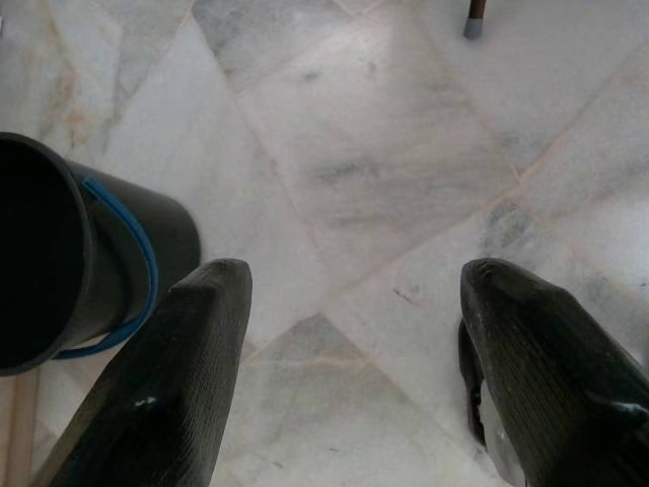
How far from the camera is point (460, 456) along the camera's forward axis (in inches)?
24.48

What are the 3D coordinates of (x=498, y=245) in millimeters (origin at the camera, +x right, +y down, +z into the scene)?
(257, 7, 613)

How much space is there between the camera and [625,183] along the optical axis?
1.923 ft

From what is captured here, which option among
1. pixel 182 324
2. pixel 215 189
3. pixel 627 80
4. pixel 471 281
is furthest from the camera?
pixel 215 189

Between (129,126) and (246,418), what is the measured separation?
1.961 ft

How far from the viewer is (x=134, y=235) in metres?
0.53

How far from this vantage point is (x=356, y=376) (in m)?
0.67

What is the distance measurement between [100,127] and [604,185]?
90.1 centimetres

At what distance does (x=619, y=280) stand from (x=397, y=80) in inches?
17.49

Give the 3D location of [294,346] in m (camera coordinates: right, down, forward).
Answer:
(-0.054, 0.179, 0.694)

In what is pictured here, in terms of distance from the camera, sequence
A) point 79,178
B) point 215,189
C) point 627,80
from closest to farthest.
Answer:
1. point 79,178
2. point 627,80
3. point 215,189

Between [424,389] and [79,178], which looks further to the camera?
[424,389]

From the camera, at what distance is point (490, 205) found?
61.9 centimetres

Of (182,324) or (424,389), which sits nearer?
(182,324)

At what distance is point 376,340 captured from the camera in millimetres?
656

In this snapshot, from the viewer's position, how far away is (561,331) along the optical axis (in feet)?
0.21

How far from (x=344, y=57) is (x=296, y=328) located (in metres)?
0.46

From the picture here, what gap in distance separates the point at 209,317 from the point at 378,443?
674 mm

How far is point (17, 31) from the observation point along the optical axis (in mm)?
885

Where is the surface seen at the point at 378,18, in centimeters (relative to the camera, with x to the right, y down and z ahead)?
(8.6, -36.6, 67.7)

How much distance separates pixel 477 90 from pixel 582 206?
0.765 feet

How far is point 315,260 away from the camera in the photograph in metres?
0.69

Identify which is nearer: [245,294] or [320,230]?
[245,294]
